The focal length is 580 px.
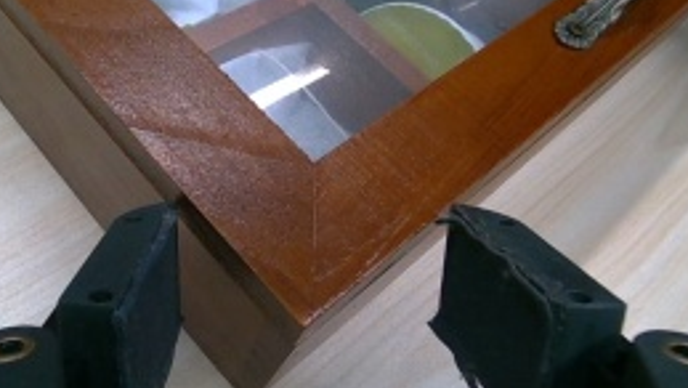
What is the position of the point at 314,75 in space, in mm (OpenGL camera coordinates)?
(-7, 27, -135)

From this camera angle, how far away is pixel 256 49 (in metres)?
0.133

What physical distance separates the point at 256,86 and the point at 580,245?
12.3 centimetres

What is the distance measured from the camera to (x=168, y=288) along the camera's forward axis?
0.280ft

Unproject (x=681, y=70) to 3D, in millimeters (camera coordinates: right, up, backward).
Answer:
(139, 51, -264)

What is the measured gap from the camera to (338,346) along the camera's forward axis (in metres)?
0.152

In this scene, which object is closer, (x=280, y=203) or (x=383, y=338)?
(x=280, y=203)

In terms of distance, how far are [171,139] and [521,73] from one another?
84 millimetres

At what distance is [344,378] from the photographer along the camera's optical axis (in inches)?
5.81

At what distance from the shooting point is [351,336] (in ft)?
0.506

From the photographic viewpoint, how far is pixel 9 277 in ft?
0.446

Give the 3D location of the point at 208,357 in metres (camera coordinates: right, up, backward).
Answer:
(-0.034, -0.041, -0.139)

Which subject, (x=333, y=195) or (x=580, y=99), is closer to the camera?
(x=333, y=195)

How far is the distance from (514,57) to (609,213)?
0.092 m

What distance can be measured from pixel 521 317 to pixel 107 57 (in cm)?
7.6

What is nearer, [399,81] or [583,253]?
[399,81]

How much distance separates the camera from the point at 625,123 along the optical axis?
0.771 feet

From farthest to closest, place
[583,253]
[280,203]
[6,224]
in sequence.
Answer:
[583,253], [6,224], [280,203]

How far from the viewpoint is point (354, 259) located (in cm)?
9.2

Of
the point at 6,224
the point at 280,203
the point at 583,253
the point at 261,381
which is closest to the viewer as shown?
the point at 280,203

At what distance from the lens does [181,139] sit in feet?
0.295

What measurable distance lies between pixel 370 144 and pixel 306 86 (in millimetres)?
38

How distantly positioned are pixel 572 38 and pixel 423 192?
7.3 centimetres
